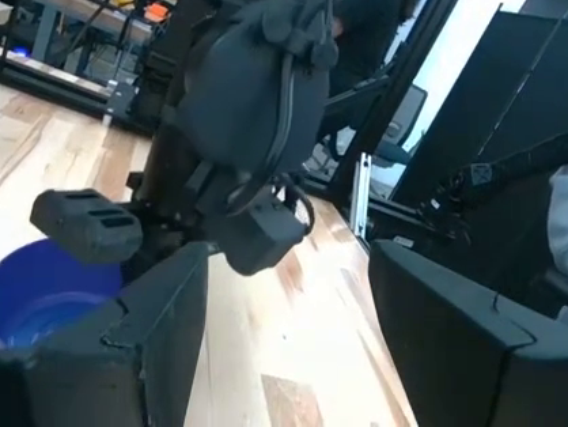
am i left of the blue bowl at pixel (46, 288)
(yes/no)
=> no
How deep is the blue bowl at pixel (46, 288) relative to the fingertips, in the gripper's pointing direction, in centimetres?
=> roughly 15.1 cm
